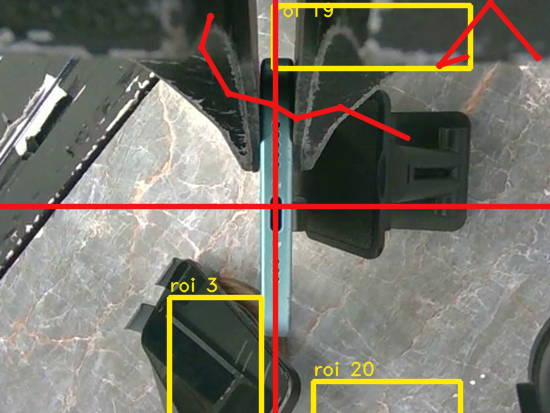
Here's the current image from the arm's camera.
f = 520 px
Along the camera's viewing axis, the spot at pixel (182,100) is 14.6 inches out.
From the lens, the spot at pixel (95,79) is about 15.5 inches away.
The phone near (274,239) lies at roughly 4.8 inches from the camera.
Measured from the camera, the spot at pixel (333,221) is 9.0 inches away.
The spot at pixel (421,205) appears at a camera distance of 12.0 inches.
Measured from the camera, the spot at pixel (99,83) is 15.5 inches away.
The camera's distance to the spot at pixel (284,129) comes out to 4.3 inches.
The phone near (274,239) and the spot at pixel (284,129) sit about 1.0 inches from each other.
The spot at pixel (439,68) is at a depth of 12.3 inches.
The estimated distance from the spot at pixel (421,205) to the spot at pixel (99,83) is 9.9 inches.
